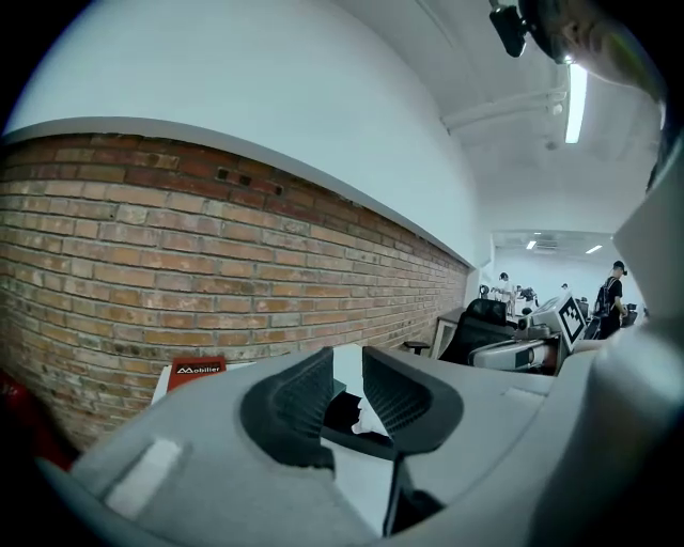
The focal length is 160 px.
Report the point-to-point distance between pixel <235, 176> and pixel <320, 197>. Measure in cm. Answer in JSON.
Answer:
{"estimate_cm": 31.8}
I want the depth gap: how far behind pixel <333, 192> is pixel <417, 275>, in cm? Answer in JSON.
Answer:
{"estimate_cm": 50.8}
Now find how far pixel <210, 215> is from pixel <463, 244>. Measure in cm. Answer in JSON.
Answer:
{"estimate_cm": 205.0}
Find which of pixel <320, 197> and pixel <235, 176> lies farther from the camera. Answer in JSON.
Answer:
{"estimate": "pixel <320, 197>"}
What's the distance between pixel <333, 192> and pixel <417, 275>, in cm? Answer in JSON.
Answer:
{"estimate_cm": 86.4}
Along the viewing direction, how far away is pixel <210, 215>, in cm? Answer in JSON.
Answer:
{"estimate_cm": 38.8}
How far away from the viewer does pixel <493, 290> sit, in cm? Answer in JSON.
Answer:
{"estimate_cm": 351.9}
